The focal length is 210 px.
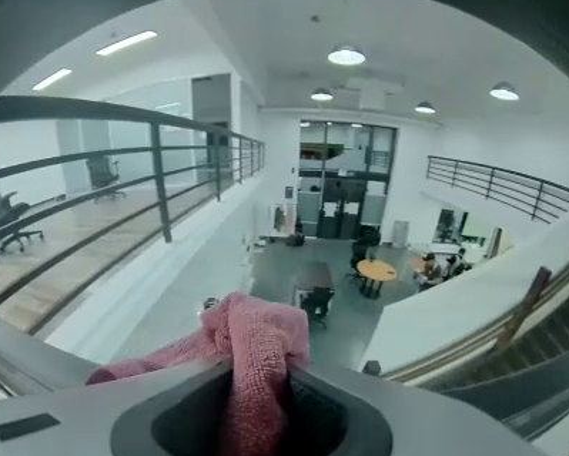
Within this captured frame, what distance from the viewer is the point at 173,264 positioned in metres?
1.27

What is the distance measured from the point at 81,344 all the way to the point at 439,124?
10.44 metres

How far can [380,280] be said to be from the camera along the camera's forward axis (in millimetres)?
5413

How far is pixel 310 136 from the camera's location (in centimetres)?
849.8

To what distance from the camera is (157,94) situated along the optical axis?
4.38 meters

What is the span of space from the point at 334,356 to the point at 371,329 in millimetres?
1336

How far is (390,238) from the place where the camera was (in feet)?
31.10

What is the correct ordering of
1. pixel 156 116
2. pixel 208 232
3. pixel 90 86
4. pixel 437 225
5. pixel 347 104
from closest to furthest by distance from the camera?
pixel 156 116
pixel 208 232
pixel 90 86
pixel 347 104
pixel 437 225

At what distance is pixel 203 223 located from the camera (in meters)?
2.06

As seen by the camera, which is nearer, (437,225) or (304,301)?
(304,301)

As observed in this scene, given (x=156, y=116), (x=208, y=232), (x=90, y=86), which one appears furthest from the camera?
(x=90, y=86)

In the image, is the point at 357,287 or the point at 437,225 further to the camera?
the point at 437,225

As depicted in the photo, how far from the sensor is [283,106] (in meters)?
7.42

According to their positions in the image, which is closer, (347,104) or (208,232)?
(208,232)

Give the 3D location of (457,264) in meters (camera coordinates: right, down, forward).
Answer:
(4.785, 0.867, 5.210)

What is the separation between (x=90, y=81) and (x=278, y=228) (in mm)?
8344

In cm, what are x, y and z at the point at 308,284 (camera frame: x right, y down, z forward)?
(58.2, 130.3, 494.8)

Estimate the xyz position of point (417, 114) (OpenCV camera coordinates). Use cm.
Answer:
(492.0, -422.7, 716.9)

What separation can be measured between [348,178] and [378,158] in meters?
1.51

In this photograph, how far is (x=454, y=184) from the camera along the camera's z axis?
21.855 ft

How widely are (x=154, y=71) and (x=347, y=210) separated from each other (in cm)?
838.1

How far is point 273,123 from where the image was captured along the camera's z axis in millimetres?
7978

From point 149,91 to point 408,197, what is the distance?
9.84m
